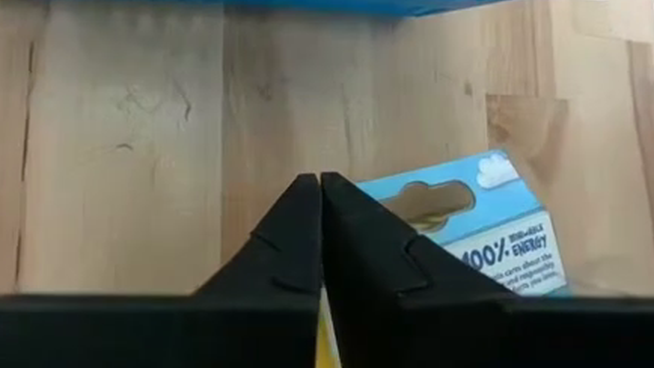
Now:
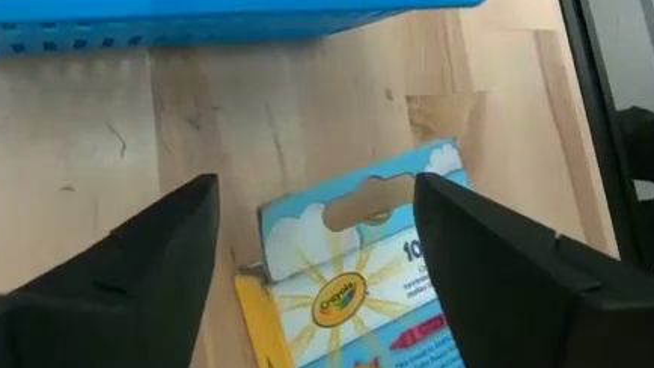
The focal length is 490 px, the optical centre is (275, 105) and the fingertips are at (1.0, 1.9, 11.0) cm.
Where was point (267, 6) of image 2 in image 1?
out of view
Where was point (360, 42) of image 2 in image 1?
[443, 30]
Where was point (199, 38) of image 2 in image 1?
[284, 0]
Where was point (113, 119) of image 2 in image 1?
[181, 78]
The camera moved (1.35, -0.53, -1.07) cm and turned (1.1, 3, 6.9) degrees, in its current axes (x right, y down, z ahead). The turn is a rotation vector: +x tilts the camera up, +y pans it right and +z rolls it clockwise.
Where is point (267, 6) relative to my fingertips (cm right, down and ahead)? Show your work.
Match in image 1: out of view, so can't triangulate
Depth by eye ≈ 9.5 cm
Right of the camera = (x - centre x) × depth / focal length = (267 - 275) × 9.5 / 490 = -0.2 cm
Down from the camera = (y - centre y) × depth / focal length = (6 - 105) × 9.5 / 490 = -1.9 cm
Offset = (right, down, depth) - fingertips = (-0.2, -1.9, 9.5) - (1.0, 1.9, 11.0) = (-1.2, -3.8, -1.5) cm
Between the fingers? no
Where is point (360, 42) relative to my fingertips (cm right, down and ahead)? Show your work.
Match in image 1: (443, 30)
Lens distortion: small
Corrected for the turn = (443, 30) rotated by (-1.1, -3, -6.9) degrees = (405, 23)
Disparity in x = 405 - 360 = 45 px
Pixels from centre = 405 - 275 = 130 px
Depth = (focal length × move right - pixels from centre × move ahead) / disparity = (490 × 1.35 - 130 × (-1.07)) / 45 = (661.5 - (-139.1)) / 45 = 800.6 / 45 = 17.8 cm
Right of the camera = (x - centre x) × depth / focal length = (360 - 275) × 17.8 / 490 = 3.1 cm
Down from the camera = (y - centre y) × depth / focal length = (42 - 105) × 17.8 / 490 = -2.3 cm
Offset = (right, down, depth) - fingertips = (3.1, -2.3, 17.8) - (1.0, 1.9, 11.0) = (2.1, -4.2, 6.8) cm
Between the fingers? no
